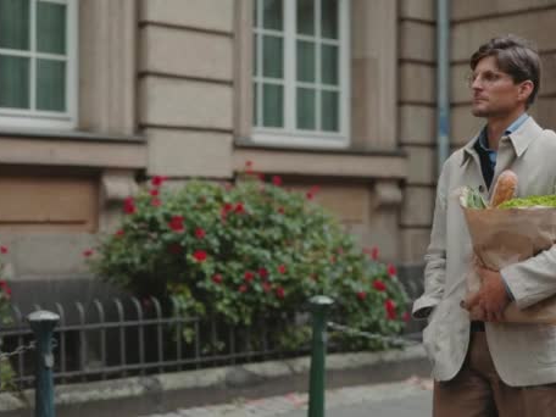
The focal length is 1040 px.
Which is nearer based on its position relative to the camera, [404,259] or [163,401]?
[163,401]

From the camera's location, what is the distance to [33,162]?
859cm

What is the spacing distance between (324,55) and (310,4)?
1.89ft

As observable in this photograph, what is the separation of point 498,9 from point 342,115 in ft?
6.65

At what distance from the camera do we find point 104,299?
902cm

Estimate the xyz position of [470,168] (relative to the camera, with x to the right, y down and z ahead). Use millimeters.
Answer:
(673, -139, 3627)

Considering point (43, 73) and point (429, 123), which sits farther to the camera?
point (429, 123)

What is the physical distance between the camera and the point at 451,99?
1157 centimetres

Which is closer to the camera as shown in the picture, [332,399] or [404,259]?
[332,399]

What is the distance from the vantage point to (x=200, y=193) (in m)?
8.26

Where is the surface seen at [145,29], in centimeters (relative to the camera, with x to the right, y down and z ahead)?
(-118, -160, 932)

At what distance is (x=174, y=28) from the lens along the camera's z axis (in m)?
9.48

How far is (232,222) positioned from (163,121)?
173 cm

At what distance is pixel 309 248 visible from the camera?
8.30 m

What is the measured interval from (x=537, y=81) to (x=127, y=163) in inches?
238

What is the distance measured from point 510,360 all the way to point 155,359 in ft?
16.7

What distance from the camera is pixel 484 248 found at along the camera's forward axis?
10.8ft

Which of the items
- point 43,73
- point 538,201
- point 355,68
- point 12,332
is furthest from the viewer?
point 355,68

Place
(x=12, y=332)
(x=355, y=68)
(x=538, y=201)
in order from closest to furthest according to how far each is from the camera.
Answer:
(x=538, y=201) → (x=12, y=332) → (x=355, y=68)

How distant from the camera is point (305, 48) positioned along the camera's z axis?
441 inches

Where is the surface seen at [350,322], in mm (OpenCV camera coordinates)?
(594, 933, 8496)

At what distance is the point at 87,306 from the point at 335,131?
3779 mm

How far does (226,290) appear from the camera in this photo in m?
7.73
